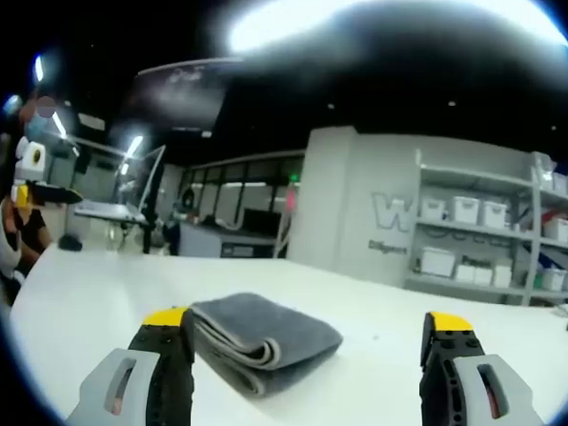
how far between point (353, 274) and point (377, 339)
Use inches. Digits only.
93.7

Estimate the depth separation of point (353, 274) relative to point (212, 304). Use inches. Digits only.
87.8

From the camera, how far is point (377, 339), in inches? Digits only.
12.7

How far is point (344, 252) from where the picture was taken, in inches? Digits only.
103.6

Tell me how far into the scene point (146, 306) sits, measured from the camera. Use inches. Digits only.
11.5

